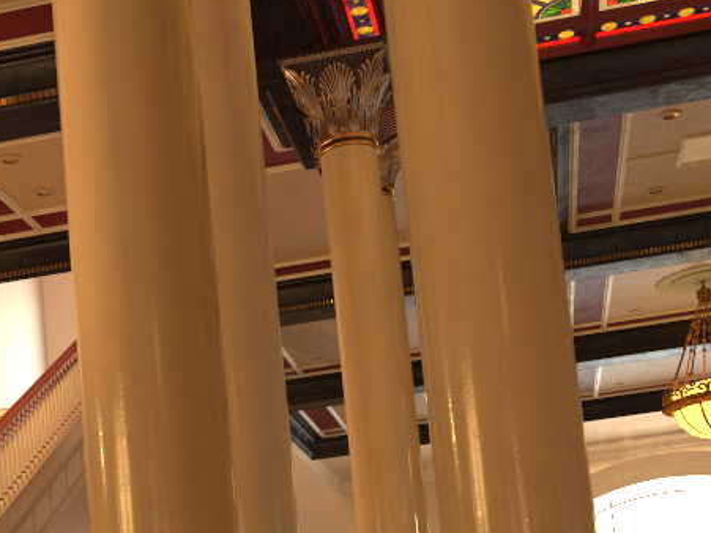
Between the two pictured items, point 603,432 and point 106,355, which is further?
point 603,432

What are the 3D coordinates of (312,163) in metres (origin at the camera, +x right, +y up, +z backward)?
(-0.32, 0.71, -10.14)

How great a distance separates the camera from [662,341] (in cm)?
1662

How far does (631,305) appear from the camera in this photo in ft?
51.6

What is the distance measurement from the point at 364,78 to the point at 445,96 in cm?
532

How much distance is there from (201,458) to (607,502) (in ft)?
72.2

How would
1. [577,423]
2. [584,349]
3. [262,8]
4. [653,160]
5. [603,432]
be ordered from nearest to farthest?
[577,423], [262,8], [653,160], [584,349], [603,432]

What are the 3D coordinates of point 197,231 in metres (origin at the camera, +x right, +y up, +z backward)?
(-0.38, 0.08, -3.36)

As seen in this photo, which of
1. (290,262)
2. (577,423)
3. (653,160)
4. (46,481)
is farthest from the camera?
(46,481)

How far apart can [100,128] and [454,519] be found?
4.15 feet

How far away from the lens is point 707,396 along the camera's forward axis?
46.5ft

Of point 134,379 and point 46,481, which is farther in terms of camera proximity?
point 46,481

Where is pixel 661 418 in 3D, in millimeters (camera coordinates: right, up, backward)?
(5120, -2532, -22892)

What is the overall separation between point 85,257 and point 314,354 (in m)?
12.9

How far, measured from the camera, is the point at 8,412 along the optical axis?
1411 centimetres

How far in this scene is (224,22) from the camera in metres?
4.39

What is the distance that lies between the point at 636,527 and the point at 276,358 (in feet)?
69.1

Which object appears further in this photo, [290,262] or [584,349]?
[584,349]

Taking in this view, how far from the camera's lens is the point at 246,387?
13.1 feet

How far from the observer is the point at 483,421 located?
119 inches

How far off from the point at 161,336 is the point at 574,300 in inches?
490

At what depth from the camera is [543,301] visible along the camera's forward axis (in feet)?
10.2

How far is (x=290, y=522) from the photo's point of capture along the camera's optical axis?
3.95 m
